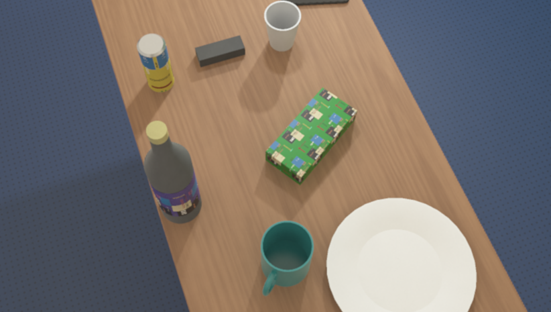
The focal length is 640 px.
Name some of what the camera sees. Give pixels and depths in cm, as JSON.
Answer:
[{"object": "block", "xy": [220, 51], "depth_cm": 130.8}, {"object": "can", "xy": [155, 62], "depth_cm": 119.3}, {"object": "mug", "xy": [285, 254], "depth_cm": 115.1}, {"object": "bottle", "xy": [171, 176], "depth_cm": 99.8}]

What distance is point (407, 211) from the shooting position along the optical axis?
3.868 feet

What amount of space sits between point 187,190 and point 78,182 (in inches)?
46.18

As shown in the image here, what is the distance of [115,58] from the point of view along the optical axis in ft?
4.354

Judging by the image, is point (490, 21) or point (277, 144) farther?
point (490, 21)

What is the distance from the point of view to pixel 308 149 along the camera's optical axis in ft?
3.938

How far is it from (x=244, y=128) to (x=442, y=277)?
0.466 m

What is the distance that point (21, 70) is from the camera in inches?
90.57

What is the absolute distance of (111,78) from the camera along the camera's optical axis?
2292 millimetres

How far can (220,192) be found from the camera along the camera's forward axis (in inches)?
47.42

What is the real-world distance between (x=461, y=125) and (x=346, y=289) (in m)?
1.278

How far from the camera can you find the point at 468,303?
3.622 ft

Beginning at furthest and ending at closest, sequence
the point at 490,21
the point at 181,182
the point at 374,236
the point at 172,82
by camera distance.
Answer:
the point at 490,21 → the point at 172,82 → the point at 374,236 → the point at 181,182

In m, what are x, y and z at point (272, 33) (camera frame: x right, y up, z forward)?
(-0.006, 0.245, 1.279)

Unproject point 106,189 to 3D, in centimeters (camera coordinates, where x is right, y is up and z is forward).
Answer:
(-55.7, -11.0, 211.1)

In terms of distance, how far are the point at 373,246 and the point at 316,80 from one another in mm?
364

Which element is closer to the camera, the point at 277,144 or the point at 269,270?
the point at 269,270

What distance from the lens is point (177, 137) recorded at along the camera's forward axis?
125.1 centimetres
